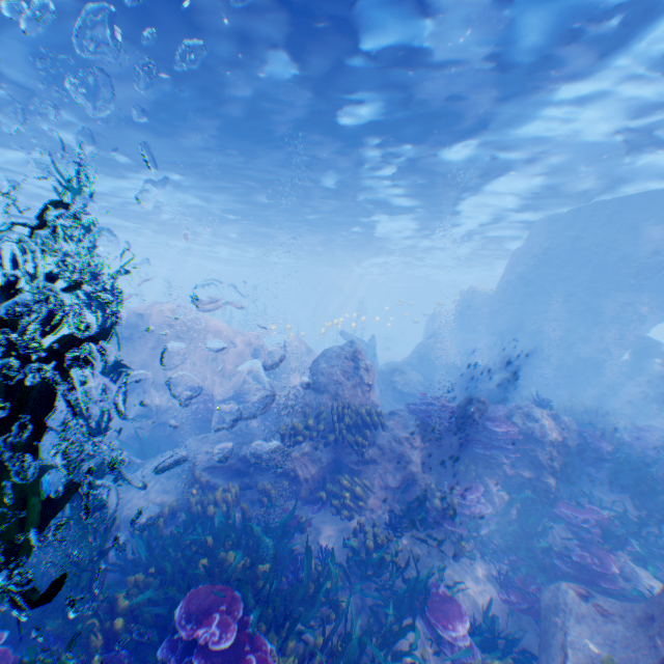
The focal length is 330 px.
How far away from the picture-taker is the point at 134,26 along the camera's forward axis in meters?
8.55

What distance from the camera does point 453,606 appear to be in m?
5.99

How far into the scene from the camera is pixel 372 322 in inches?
2307

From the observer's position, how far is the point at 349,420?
9.20m

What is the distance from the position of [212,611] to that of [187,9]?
40.1 ft

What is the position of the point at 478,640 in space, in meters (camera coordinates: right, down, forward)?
(2.67, 5.61, 6.04)

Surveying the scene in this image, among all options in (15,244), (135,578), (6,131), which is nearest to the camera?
(135,578)

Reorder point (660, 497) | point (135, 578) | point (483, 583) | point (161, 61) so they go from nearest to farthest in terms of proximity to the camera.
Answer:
1. point (135, 578)
2. point (483, 583)
3. point (660, 497)
4. point (161, 61)

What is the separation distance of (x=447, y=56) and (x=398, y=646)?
1339 cm

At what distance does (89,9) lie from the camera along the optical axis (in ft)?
26.7

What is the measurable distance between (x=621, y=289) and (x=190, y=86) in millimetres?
22282

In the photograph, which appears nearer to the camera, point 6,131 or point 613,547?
point 613,547

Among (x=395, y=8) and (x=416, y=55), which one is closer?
(x=395, y=8)

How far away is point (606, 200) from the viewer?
1792 centimetres

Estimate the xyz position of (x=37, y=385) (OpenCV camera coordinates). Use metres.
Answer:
(-1.27, 0.23, 1.44)

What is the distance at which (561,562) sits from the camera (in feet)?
23.9

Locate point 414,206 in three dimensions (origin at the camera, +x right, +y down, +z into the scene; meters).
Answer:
(5.23, -7.93, 21.06)

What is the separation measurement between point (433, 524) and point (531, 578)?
7.41ft

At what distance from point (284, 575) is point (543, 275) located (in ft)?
72.9

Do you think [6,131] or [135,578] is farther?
[6,131]

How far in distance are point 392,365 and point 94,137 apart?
63.4ft

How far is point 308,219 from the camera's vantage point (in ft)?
83.0

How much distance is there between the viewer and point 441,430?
31.6 feet
